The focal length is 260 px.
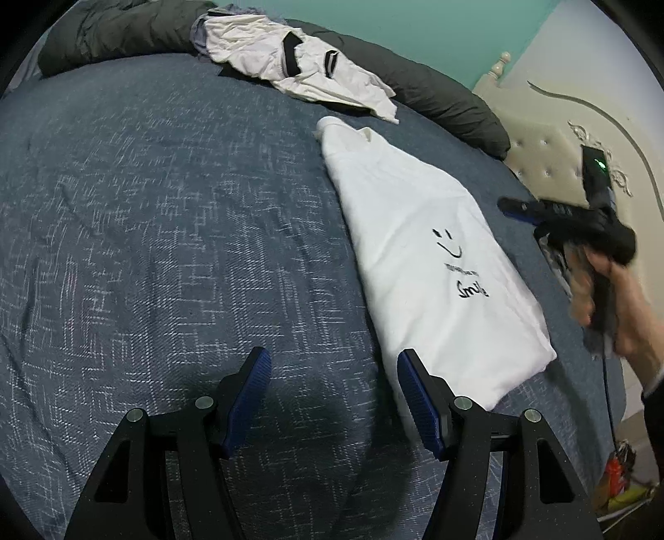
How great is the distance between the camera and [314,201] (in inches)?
7.77

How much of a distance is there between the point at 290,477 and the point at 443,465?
0.097 m

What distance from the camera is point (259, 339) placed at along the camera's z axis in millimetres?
125

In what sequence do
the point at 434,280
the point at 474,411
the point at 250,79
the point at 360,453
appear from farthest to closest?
the point at 250,79
the point at 434,280
the point at 360,453
the point at 474,411

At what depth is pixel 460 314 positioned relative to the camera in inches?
6.79

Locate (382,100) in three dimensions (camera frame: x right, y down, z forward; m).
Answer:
(0.123, -0.462, 0.513)

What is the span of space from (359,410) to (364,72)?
2.343 ft

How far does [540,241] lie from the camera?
1.553 feet

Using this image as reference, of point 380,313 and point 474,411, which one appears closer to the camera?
point 474,411

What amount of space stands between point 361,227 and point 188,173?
0.139 m

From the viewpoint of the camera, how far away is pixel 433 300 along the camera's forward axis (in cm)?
17.3

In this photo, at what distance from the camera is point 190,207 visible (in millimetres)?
144

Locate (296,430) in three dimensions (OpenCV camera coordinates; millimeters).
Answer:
(-18, 70, 109)

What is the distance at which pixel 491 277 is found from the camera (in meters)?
0.222

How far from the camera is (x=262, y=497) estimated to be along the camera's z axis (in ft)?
0.277

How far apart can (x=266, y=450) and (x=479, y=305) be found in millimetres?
184

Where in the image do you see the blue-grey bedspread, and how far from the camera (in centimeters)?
[166,233], 12.7 centimeters

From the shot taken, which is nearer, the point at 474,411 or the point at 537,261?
the point at 474,411
